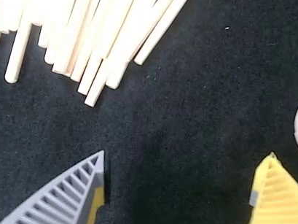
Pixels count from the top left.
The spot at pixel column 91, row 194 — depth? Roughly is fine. 11 cm
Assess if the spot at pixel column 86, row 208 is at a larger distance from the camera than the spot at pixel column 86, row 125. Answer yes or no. no
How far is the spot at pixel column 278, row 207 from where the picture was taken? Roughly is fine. 11 cm
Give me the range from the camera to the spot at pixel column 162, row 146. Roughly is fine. 17 cm
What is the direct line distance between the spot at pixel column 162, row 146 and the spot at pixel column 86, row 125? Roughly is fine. 4 cm
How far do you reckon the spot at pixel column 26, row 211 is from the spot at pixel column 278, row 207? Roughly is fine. 8 cm
